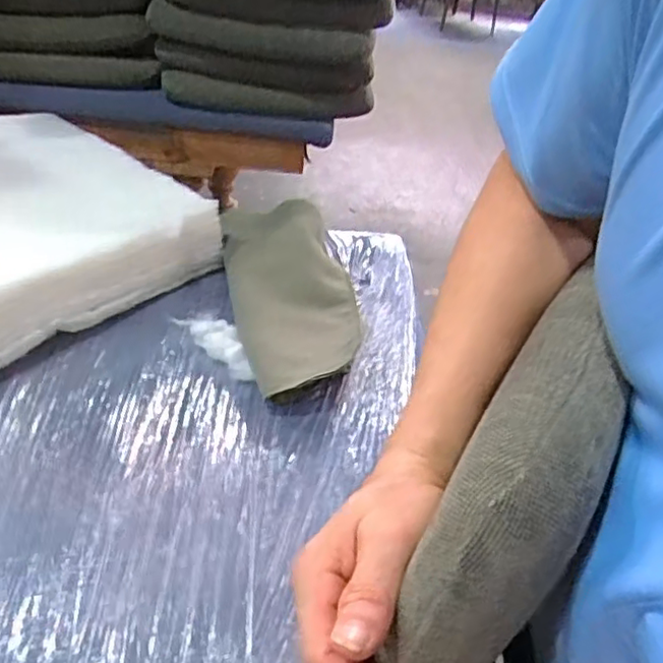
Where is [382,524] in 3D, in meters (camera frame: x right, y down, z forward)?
(0.026, 0.098, 0.339)

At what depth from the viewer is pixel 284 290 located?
104.0 cm

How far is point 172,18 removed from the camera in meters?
1.269

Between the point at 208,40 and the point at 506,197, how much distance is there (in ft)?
3.313

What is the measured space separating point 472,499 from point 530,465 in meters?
0.028

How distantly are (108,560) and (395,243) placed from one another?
2.612ft

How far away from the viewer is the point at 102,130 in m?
1.333

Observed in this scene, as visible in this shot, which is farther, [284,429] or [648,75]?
[284,429]

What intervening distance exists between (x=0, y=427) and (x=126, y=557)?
248 millimetres

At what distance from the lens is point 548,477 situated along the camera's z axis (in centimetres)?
27.7

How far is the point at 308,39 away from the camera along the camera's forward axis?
49.05 inches

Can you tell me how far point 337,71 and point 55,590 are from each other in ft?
3.392

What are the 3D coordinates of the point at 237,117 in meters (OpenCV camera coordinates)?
(-0.190, -0.433, 1.344)

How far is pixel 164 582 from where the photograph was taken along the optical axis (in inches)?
26.77

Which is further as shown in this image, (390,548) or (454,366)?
(454,366)

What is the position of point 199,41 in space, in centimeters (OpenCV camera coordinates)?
(-25.1, -55.4, 126.8)

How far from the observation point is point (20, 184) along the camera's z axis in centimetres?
106.8

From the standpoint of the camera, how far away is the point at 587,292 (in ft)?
1.233

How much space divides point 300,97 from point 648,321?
1.155m

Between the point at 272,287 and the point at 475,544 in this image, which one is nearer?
the point at 475,544

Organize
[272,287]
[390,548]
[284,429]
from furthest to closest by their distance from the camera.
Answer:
[272,287] → [284,429] → [390,548]

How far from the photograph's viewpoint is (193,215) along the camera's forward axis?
1.068 meters

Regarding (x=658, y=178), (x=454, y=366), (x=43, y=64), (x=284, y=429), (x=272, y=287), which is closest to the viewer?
(x=658, y=178)
